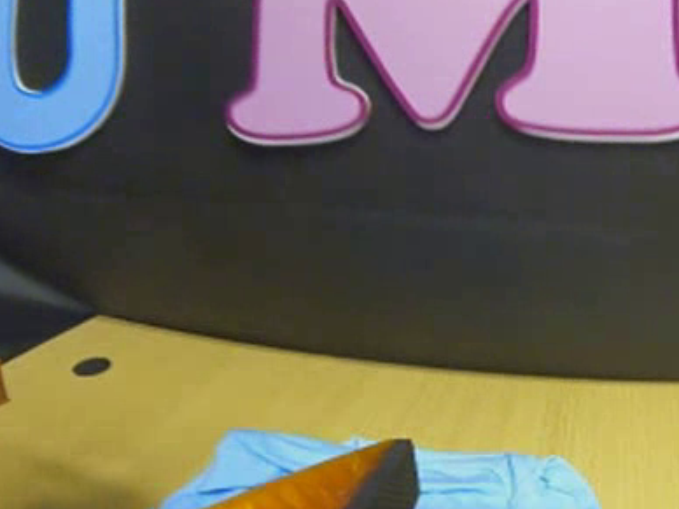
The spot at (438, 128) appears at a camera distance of 36.1 cm.
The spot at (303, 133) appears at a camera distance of 40.8 cm.
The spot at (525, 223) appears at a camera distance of 37.8 cm.
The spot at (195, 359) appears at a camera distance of 60.2 cm.
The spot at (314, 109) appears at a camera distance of 39.1 cm.
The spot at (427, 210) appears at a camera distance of 40.7 cm.
